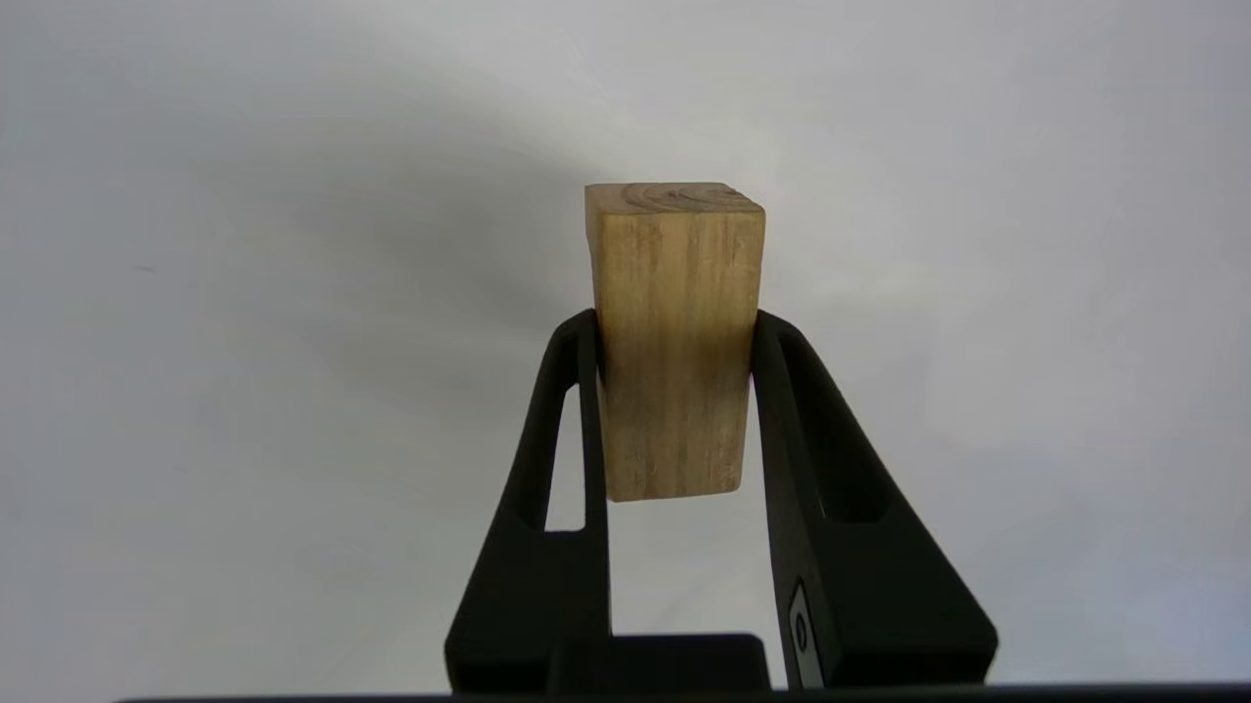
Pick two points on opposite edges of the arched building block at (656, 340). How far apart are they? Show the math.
Real size ~ 2.7 cm
Endpoints: (602, 343), (752, 335)
Size in the image = sqrt((752 - 602)**2 + (343 - 335)**2) = 150 px
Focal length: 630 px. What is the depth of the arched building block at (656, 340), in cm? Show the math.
Depth = focal length * real size / size in the image = 630 * 2.7 / 150 = 11.3 cm
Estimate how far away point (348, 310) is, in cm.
18.7
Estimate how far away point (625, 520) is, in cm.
23.6
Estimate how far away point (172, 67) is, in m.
0.156
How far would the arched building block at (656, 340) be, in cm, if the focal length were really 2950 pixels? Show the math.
Depth = focal length * real size / size in the image = 2950 * 2.7 / 150 = 53.1 cm
